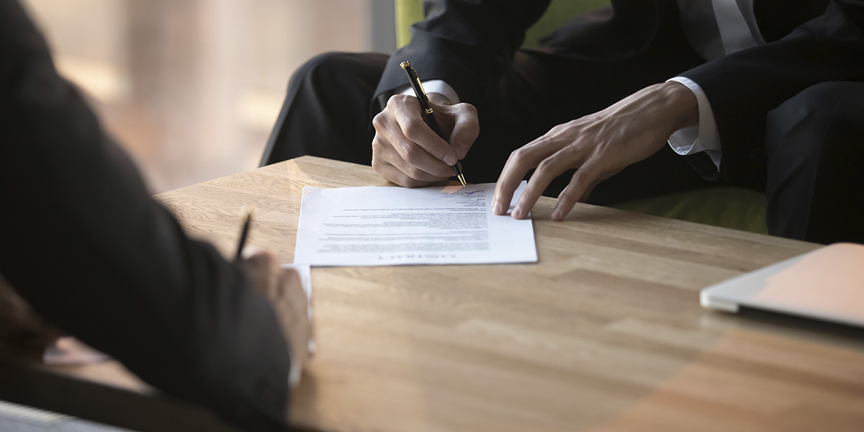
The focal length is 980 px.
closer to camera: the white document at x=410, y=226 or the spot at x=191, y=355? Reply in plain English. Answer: Comparing how far the white document at x=410, y=226 and the spot at x=191, y=355 are from the camera, the nearer is the spot at x=191, y=355.
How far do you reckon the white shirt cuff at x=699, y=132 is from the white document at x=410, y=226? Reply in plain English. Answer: In the real scene, the white shirt cuff at x=699, y=132 and the white document at x=410, y=226 are separated by 336 millimetres, point to point.
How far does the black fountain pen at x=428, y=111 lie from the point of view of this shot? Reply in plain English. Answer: From where the picture was taken, the black fountain pen at x=428, y=111 is about 946 millimetres away.
